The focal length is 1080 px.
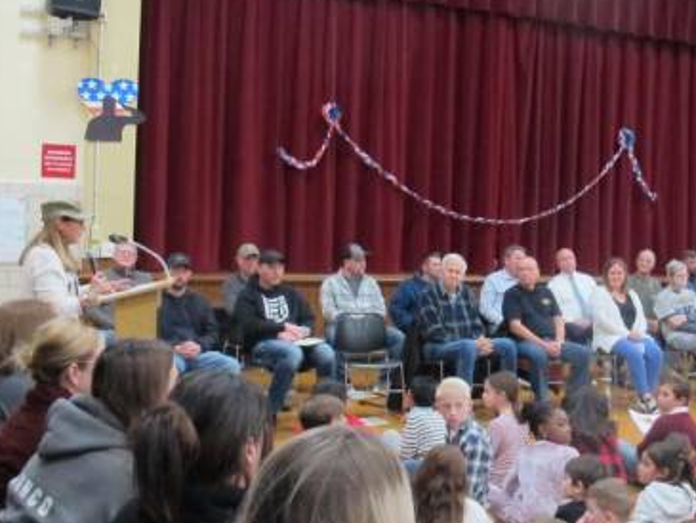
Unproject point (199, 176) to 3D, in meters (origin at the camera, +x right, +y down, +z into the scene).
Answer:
(-1.19, -0.68, 8.89)

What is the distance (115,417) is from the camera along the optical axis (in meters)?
2.48

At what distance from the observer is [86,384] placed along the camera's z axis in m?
2.94

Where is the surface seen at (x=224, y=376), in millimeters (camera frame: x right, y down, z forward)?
(-225, 212, 2003)

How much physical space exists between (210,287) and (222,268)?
0.34 meters

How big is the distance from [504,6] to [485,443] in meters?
6.43

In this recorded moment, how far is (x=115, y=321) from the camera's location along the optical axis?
23.3 ft

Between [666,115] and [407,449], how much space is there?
7.33 metres

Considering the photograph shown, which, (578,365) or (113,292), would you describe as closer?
(113,292)

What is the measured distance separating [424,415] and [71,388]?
2097mm

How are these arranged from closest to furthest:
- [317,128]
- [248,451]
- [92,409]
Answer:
[248,451]
[92,409]
[317,128]

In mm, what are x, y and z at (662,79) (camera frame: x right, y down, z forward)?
(3230, -1877, 10963)

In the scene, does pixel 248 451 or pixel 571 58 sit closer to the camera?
pixel 248 451

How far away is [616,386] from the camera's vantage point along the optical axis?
8.49 metres

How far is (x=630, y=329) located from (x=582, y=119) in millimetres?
3248

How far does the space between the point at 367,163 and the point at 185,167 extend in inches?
63.3

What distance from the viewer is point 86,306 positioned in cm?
582

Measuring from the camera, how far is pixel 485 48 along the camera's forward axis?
10102mm

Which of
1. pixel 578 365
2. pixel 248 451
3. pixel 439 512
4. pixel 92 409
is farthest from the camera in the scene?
pixel 578 365

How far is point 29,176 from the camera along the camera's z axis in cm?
805

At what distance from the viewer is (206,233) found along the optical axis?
8917mm

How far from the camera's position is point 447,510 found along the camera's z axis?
3.15 m

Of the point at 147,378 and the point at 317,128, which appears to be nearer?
the point at 147,378
